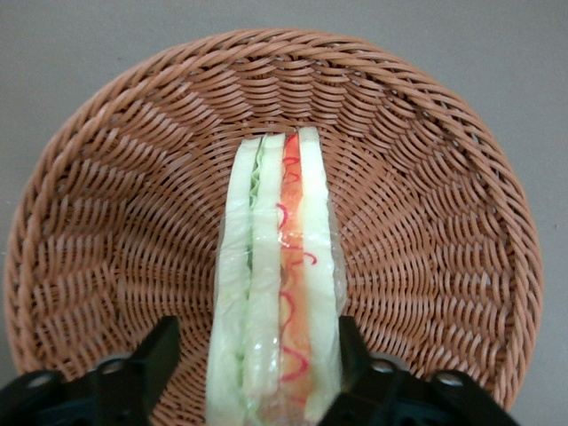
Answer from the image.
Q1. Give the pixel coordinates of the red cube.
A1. no red cube in view

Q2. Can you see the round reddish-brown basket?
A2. yes

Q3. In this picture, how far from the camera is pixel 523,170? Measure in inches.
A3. 9.5

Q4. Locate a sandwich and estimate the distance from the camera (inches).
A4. 280,265, 5.8 inches

